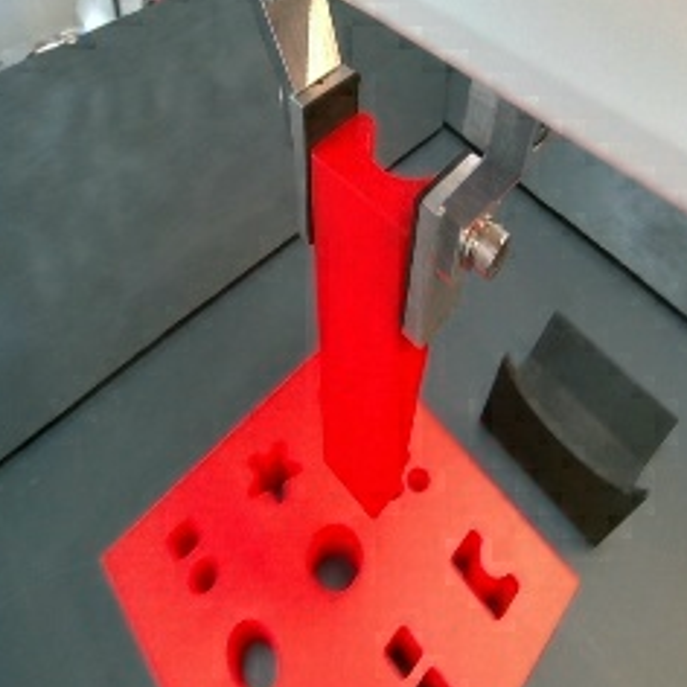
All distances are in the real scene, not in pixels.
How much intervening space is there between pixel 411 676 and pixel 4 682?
0.278 meters

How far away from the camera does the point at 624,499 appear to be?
12.30 inches

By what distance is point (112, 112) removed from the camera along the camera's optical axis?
40.8 cm

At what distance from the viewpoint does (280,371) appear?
0.429 m

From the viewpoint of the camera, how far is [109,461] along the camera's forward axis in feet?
1.263

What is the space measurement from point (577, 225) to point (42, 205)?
53.8cm

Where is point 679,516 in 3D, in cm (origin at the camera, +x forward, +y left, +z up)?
(36.8, -27.6, -10.7)

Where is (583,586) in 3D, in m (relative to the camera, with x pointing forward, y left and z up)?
(0.342, -0.183, -0.139)

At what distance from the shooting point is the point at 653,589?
1.120 feet

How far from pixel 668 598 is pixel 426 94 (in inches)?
18.65

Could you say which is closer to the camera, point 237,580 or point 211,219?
point 237,580

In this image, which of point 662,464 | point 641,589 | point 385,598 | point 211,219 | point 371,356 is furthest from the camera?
point 211,219

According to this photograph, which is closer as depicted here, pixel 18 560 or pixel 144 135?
pixel 18 560

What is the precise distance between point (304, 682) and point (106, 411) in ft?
0.847

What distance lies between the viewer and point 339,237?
0.137 meters

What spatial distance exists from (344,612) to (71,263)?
319 millimetres

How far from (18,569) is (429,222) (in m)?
0.388

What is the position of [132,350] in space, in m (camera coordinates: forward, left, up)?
(0.426, 0.198, -0.005)

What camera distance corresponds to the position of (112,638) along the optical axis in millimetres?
322

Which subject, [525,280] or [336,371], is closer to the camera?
[336,371]

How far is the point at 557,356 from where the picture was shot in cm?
42.1

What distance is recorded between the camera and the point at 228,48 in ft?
1.502

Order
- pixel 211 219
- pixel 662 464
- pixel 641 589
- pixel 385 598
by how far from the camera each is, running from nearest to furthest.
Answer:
pixel 385 598 < pixel 641 589 < pixel 662 464 < pixel 211 219
